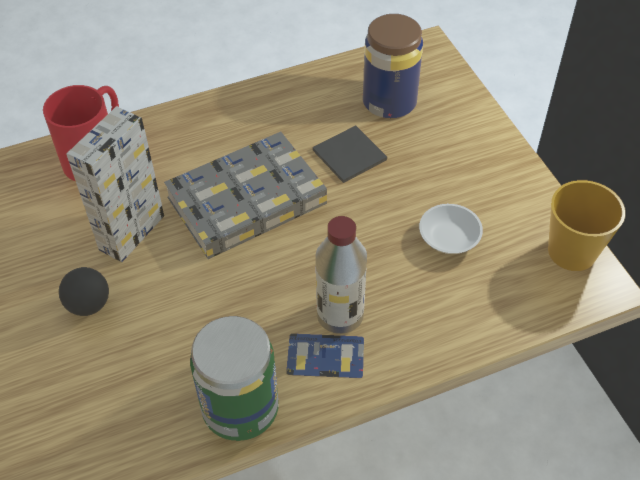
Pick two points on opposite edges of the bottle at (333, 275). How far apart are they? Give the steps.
Physical size ≈ 5.3 cm
Edges: (316, 275), (365, 275)
Size in the image = 365 − 316 = 49 px
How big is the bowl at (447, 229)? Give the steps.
Physical size ≈ 7.6 cm
Edges: (420, 229), (482, 229)
Size in the image = 482 − 420 = 62 px
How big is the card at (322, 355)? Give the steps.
Physical size ≈ 8.5 cm
Edges: (288, 354), (363, 357)
Size in the image = √((363 − 288)² + (357 − 354)²) = 75 px
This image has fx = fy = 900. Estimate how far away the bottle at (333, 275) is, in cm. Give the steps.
Distance from the camera = focal length × physical size / size in the image = 900 × 5.3 / 49 = 97.3 cm
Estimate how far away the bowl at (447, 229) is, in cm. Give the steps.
Distance from the camera = focal length × physical size / size in the image = 900 × 7.6 / 62 = 110.3 cm
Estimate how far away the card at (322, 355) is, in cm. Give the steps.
Distance from the camera = focal length × physical size / size in the image = 900 × 8.5 / 75 = 102.0 cm
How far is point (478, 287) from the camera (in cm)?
108.0
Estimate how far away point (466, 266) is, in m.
1.099
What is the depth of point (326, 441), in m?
1.743
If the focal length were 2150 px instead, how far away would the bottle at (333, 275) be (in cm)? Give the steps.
Distance from the camera = focal length × physical size / size in the image = 2150 × 5.3 / 49 = 232.6 cm
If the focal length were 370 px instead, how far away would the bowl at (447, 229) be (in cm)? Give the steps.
Distance from the camera = focal length × physical size / size in the image = 370 × 7.6 / 62 = 45.4 cm
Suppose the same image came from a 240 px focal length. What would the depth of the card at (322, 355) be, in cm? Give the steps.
Distance from the camera = focal length × physical size / size in the image = 240 × 8.5 / 75 = 27.2 cm
